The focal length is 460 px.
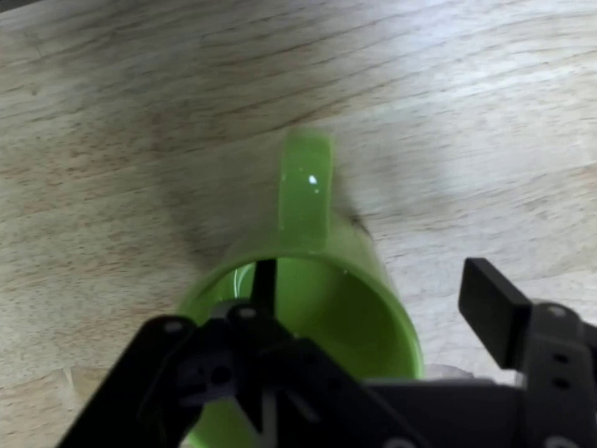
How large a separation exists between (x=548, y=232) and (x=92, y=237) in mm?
234

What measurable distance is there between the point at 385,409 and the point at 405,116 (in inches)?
6.67

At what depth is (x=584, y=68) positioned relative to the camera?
211 mm

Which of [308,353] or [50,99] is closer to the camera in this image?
[308,353]

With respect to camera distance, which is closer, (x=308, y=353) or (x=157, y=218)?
(x=308, y=353)

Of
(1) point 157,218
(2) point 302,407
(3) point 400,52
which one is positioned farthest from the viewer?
(1) point 157,218

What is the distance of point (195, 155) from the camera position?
0.23 m

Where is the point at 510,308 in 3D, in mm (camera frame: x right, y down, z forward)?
(60, 24, 131)

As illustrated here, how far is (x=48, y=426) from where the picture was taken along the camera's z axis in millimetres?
270

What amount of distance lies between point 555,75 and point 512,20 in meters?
0.03

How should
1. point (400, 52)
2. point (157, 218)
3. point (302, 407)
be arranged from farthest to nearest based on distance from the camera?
1. point (157, 218)
2. point (400, 52)
3. point (302, 407)

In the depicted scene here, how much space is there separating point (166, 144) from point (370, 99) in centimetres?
10.4

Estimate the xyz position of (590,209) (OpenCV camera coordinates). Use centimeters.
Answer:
(14.1, -0.7, 22.4)

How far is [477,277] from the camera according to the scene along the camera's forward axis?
0.503 ft

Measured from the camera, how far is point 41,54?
22.6cm

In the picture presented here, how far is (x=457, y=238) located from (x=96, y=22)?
207 millimetres

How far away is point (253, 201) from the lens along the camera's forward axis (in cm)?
23.4

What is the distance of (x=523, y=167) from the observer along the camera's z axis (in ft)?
0.73

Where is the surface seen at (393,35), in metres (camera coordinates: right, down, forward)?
(0.044, -0.088, 0.214)

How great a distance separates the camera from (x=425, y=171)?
0.23 metres

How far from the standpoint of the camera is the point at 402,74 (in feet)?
0.71

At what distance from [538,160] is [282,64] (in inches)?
5.16

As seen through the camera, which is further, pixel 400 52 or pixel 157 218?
pixel 157 218
